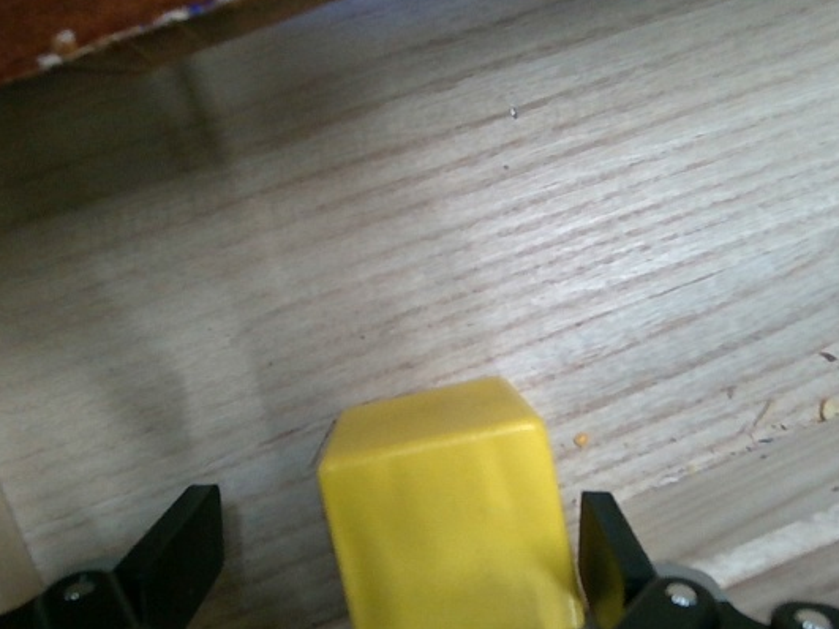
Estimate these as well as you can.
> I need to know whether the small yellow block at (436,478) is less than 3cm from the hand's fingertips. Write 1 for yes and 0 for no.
0
